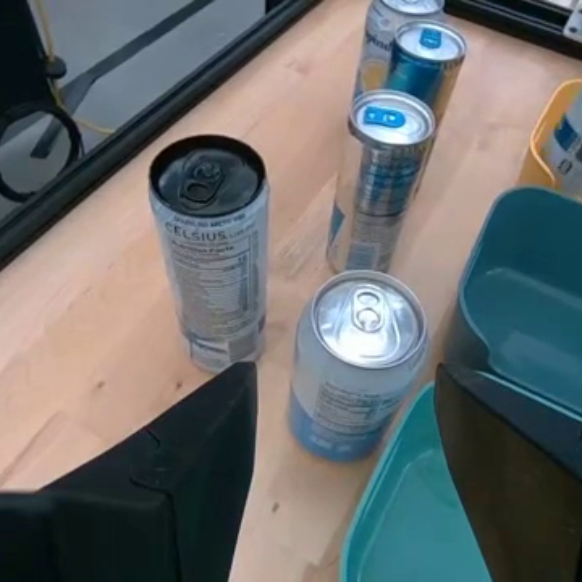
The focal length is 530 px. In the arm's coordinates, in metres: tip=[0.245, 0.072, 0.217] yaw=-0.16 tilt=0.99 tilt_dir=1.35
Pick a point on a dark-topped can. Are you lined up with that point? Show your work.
Dark-topped can: at (209, 243)
Where the gripper would land if it went straight down: (290, 572)
Gap right in the image ≈ -0.049 m
Gap up in the image ≈ 0.116 m
Image right, in the arm's axes = (cos(yaw), sin(yaw)) = (cos(-0.16), sin(-0.16)) = (0.987, -0.159)
Image up, in the arm's axes = (-sin(yaw), cos(yaw)) = (0.159, 0.987)
Move = gap right × image right + gap up × image up = -0.049 × (0.987, -0.159) + 0.116 × (0.159, 0.987) = (-0.030, 0.122) m
Goal = tip + move = (0.245, 0.072) + (-0.030, 0.122) = (0.215, 0.194) m
Distance to move = √((-0.030)² + 0.122²) = 0.126 m
Lined up (within 0.02 m)? 0.126 ≥ 0.02, so no
